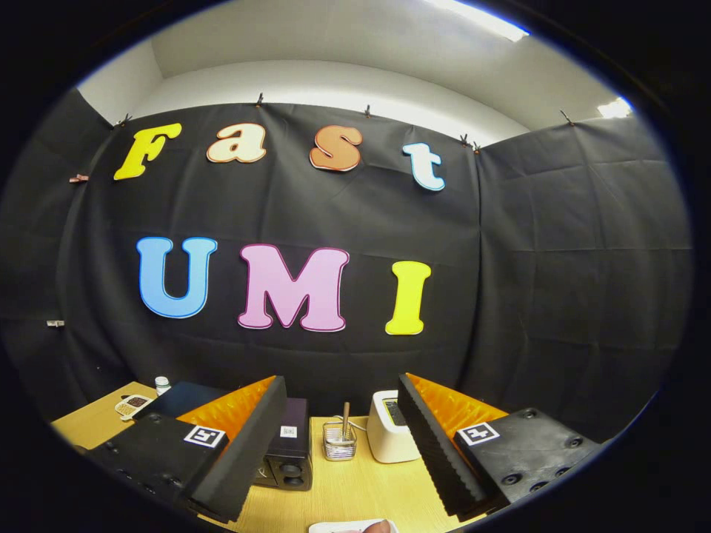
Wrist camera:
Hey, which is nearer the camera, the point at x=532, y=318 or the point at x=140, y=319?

The point at x=140, y=319

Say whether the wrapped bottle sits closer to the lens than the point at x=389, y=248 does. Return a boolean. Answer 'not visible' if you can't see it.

not visible

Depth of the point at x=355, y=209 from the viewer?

82.6 cm

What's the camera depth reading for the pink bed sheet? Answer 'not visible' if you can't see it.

not visible

